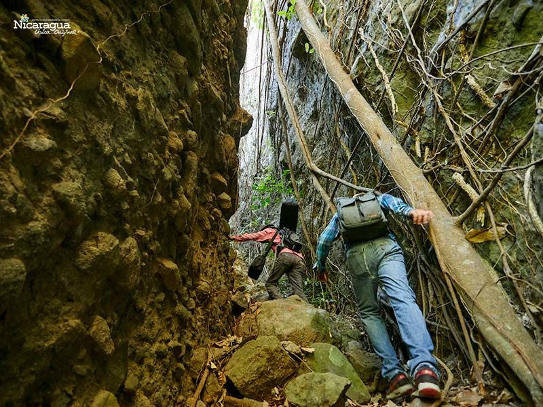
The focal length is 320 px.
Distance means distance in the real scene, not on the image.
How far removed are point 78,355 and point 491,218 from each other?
257 cm

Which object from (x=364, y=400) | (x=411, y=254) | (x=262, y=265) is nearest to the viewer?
(x=364, y=400)

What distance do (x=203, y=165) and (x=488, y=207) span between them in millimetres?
2116

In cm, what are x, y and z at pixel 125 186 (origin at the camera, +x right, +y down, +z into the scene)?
(-57, -7, 125)

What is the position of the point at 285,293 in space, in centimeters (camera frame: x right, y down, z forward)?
(23, 145, 522)

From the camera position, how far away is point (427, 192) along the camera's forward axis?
264cm

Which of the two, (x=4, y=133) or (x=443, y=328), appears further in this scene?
(x=443, y=328)

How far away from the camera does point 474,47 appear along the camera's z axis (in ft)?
9.39

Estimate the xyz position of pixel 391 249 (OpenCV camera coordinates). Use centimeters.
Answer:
(85, 33, 230)

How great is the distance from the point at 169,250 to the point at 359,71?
369 cm

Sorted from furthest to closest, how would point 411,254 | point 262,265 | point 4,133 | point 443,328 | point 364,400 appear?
point 262,265 > point 411,254 > point 443,328 > point 364,400 > point 4,133

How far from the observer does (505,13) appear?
2.69 m

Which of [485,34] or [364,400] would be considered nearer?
[364,400]

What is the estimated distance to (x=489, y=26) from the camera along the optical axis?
2.81 metres

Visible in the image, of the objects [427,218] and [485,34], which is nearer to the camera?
[427,218]

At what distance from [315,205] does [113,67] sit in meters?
4.50

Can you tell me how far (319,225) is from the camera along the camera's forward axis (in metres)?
5.06

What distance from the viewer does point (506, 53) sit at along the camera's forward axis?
262 centimetres

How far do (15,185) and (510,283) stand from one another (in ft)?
8.83

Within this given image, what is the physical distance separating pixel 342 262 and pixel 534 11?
3.43m

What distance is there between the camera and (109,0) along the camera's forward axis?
1.28 meters

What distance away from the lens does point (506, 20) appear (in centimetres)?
268

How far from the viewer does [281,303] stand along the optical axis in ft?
9.11
